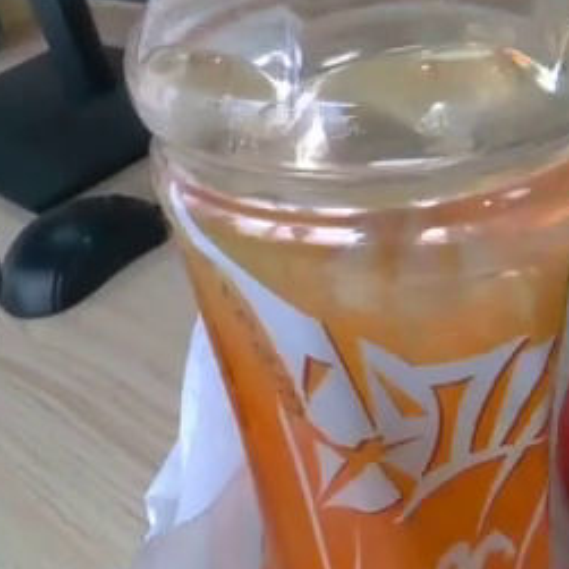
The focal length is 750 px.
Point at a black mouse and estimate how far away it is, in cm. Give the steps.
Position in the image: (75, 245)
Edges: (49, 213), (100, 285)
Size in the image = sqrt((100 - 49)^2 + (285 - 213)^2) = 88 px
True size: about 4.3 cm
Distance from the camera = focal length * true size / size in the image = 750 * 4.3 / 88 = 36.6 cm
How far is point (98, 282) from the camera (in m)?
0.355
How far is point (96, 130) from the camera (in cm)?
48.2
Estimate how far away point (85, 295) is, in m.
0.352
